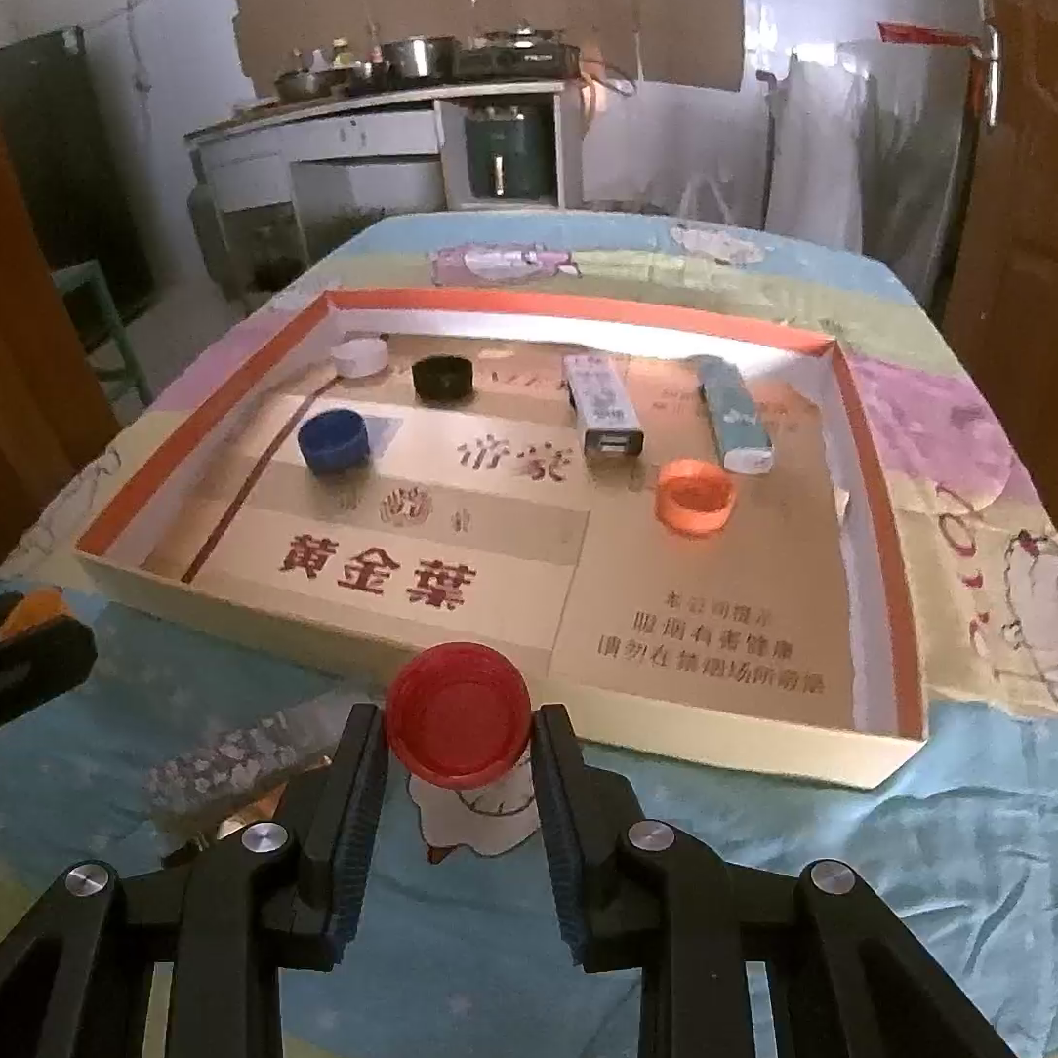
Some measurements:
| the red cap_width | 1 inch |
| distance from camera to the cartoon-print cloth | 5 inches |
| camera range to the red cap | 5 inches |
